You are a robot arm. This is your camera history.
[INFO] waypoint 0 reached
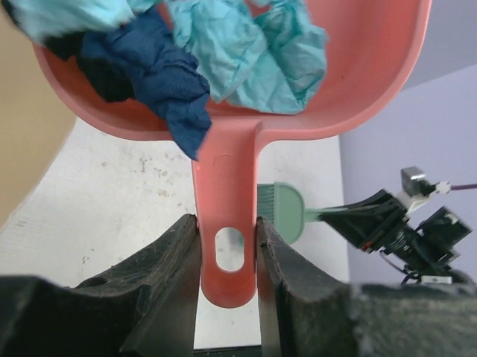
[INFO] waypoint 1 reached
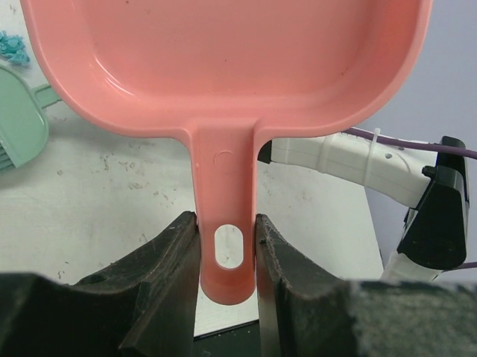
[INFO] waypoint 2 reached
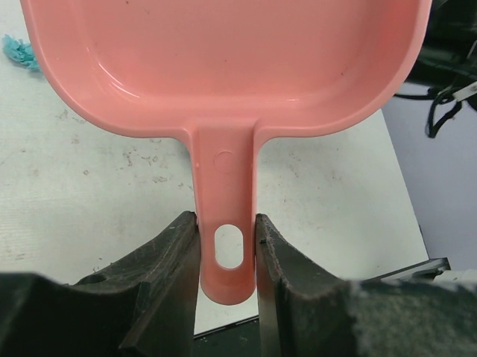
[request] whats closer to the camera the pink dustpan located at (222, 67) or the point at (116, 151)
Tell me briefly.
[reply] The pink dustpan located at (222, 67) is the nearer one.
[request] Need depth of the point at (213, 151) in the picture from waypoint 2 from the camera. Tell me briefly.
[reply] Looks like 12.3 cm.
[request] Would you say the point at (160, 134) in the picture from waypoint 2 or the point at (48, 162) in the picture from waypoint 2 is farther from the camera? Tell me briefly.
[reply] Farther: the point at (48, 162) in the picture from waypoint 2
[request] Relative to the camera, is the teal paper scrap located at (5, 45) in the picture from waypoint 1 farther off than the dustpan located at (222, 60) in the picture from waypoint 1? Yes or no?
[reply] Yes
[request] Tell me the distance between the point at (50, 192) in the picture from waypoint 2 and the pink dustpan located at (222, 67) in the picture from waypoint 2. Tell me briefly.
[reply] That's roughly 35.7 cm.
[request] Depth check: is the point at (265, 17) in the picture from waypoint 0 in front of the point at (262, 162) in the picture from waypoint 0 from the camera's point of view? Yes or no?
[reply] Yes
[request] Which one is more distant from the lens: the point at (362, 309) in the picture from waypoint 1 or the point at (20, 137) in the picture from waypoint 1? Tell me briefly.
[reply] It would be the point at (20, 137) in the picture from waypoint 1.
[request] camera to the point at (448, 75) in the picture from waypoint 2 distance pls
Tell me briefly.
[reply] Depth: 33.2 cm.
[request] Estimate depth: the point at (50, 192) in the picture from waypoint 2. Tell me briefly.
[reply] Somewhere near 40.3 cm.
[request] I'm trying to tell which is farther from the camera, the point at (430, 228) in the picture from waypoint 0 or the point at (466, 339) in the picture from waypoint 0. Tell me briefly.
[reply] the point at (430, 228) in the picture from waypoint 0
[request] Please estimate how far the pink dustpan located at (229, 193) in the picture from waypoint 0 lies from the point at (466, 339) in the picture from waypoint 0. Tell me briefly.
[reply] Approximately 10.0 cm.
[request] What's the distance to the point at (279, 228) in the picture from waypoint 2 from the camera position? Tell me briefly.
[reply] Approximately 56.6 cm.
